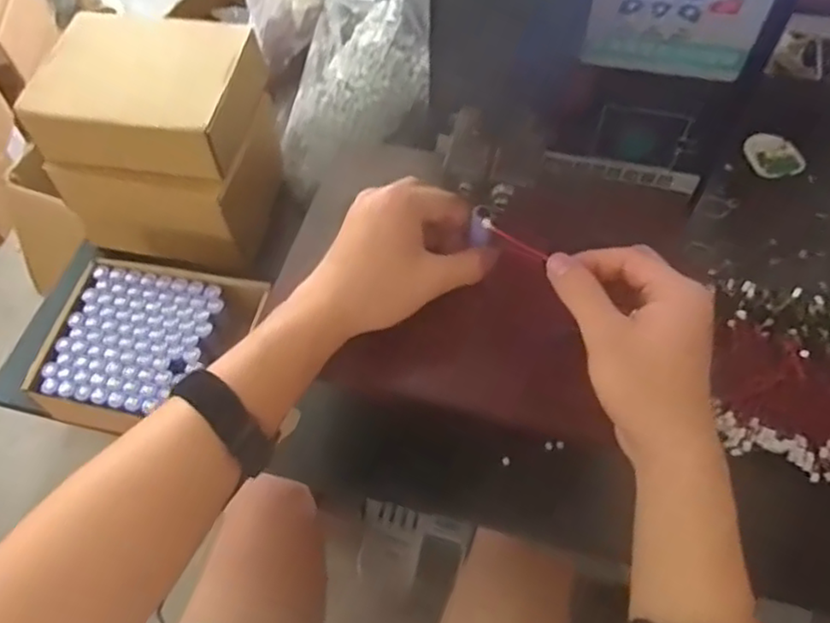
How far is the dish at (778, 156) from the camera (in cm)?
68.8
